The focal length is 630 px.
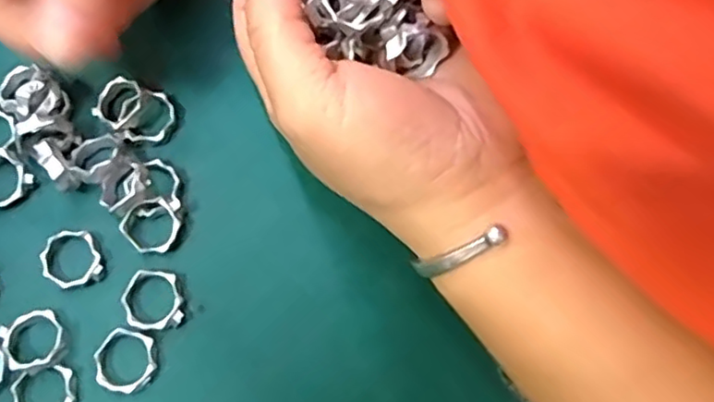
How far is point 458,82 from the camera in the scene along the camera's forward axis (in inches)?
8.16

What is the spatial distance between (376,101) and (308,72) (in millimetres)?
21

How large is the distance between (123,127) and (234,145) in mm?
43

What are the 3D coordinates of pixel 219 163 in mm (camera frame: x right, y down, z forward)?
(-53, -14, 237)

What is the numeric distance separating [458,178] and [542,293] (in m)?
0.040

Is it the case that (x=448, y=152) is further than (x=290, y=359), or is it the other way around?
(x=290, y=359)

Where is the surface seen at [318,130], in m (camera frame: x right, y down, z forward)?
(-0.011, -0.020, 0.181)

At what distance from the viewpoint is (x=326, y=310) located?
231 millimetres

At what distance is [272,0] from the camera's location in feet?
0.603

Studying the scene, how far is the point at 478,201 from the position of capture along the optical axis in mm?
194

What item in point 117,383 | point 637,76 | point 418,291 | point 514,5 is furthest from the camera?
point 418,291

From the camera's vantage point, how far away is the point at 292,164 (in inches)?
9.34

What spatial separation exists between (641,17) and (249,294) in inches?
5.90

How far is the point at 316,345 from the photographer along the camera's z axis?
22.7cm

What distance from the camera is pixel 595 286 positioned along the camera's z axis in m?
0.193

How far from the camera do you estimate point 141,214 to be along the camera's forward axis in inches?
8.88

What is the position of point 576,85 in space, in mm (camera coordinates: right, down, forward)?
(52, -28, 161)

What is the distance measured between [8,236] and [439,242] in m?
0.156

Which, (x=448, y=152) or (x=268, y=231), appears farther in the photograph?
(x=268, y=231)

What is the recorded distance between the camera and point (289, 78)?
18.1 centimetres

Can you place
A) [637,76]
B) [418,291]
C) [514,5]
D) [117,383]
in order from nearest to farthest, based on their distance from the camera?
[637,76] < [514,5] < [117,383] < [418,291]

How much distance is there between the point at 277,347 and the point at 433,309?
0.056 metres

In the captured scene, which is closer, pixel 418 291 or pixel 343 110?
pixel 343 110
